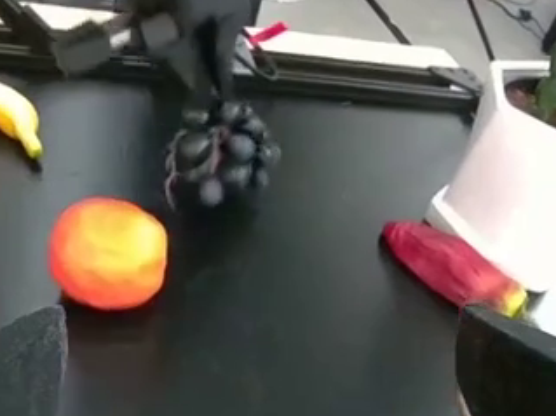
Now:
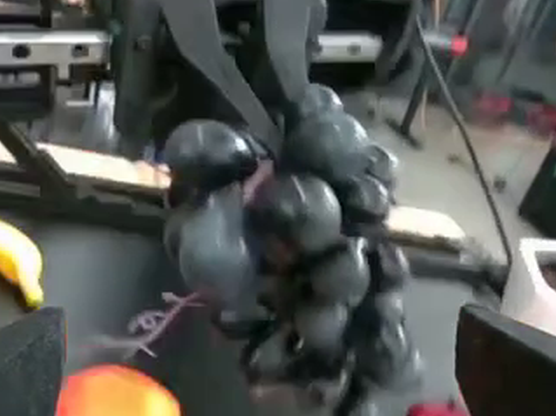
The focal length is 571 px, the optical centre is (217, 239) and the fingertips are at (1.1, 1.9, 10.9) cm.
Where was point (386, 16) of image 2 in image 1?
out of view
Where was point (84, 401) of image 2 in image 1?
[80, 227]
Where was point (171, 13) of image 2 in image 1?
out of view
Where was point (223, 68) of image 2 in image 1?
out of view
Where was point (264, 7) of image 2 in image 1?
out of view
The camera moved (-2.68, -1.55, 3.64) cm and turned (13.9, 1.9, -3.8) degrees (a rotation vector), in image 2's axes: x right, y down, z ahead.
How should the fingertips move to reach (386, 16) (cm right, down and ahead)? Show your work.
In image 1: out of view, so can't triangulate
Estimated depth: about 23.8 cm
Right of the camera = (x - centre x) * depth / focal length = (386 - 217) * 23.8 / 571 = 7.0 cm
Down from the camera = (y - centre y) * depth / focal length = (16 - 239) * 23.8 / 571 = -9.3 cm
From the fingertips = (right, down, depth) - fingertips = (7.0, -9.3, 23.8) - (1.1, 1.9, 10.9) = (5.9, -11.2, 12.9) cm
Between the fingers? no
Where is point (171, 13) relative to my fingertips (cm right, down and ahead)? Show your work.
In image 1: out of view, so can't triangulate
Estimated depth: about 17.7 cm
Right of the camera = (x - centre x) * depth / focal length = (171 - 217) * 17.7 / 571 = -1.4 cm
Down from the camera = (y - centre y) * depth / focal length = (13 - 239) * 17.7 / 571 = -7.0 cm
From the fingertips = (right, down, depth) - fingertips = (-1.4, -7.0, 17.7) - (1.1, 1.9, 10.9) = (-2.5, -8.9, 6.8) cm
Between the fingers? no
